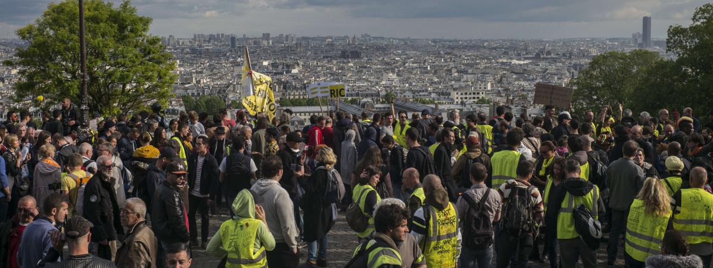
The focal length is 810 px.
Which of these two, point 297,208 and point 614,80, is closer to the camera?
point 297,208

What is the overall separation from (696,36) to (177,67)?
916 inches

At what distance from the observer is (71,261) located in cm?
534

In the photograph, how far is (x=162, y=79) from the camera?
2928 centimetres

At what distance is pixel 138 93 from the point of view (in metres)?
28.7

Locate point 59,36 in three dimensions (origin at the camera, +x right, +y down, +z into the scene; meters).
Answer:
(-10.01, -3.31, 27.22)

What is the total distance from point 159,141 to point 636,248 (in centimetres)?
598

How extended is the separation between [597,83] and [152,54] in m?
43.5

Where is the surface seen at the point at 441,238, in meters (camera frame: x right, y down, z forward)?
(0.68, 0.83, 6.44)

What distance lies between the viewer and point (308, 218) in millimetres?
8312

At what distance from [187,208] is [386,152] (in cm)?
261

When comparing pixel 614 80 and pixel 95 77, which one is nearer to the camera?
pixel 95 77

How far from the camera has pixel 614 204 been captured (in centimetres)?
870

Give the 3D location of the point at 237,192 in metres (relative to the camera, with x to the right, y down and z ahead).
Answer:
(-1.36, 0.66, 9.18)

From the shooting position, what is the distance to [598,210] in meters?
7.61

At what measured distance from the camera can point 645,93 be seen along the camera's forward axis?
3962cm

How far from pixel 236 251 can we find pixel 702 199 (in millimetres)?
4108

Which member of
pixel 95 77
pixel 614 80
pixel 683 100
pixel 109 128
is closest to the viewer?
pixel 109 128

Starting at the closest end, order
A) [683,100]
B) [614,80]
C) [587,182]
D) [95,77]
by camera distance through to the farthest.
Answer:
[587,182]
[95,77]
[683,100]
[614,80]

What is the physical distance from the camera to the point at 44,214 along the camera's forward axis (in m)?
6.59

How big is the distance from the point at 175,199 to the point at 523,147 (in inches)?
168

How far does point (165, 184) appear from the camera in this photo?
702 cm

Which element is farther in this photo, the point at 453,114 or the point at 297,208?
the point at 453,114
